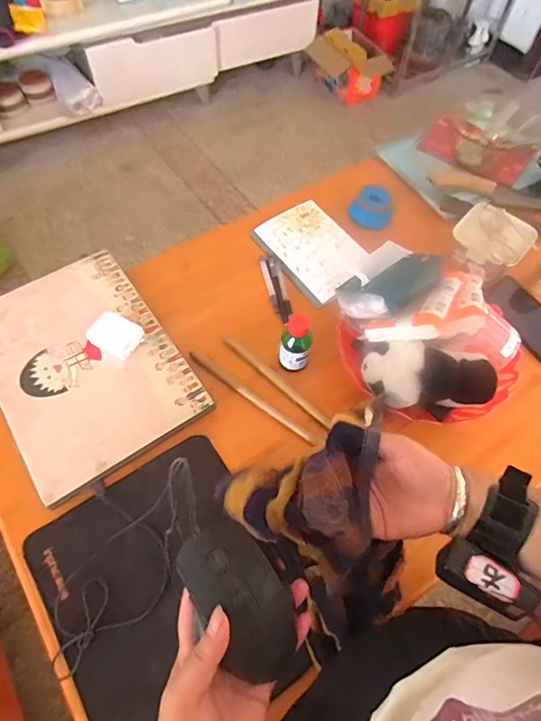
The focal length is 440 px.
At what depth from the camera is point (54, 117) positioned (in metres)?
1.79

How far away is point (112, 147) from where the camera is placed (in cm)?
195.1

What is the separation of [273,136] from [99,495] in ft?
6.58

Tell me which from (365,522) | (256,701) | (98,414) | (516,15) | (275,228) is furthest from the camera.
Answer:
(516,15)

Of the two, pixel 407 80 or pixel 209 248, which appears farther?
pixel 407 80

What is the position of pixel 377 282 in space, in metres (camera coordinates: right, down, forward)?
(0.135, -0.099, 0.559)

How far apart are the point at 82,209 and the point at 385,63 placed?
156.8 centimetres

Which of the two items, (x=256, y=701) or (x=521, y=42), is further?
(x=521, y=42)

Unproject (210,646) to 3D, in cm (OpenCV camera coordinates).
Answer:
(-3.9, 18.5, 28.6)

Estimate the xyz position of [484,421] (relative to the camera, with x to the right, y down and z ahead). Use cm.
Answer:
(33.4, 9.5, 69.0)

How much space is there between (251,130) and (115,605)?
2.15 m

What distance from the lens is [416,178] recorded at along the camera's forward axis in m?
0.86

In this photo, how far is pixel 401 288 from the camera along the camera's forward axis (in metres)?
0.56

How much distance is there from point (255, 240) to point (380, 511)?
20.92 inches

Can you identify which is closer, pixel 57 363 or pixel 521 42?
pixel 57 363

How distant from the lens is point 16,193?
6.222ft

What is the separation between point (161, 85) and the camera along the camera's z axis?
1918mm

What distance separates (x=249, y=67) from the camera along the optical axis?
2.08 m

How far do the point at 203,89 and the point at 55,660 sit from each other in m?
2.19

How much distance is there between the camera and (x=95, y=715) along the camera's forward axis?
44.7cm

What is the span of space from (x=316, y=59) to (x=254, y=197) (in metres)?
0.87

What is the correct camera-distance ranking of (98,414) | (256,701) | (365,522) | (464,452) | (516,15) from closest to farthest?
(256,701) < (365,522) < (98,414) < (464,452) < (516,15)

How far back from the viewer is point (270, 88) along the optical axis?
6.946 feet
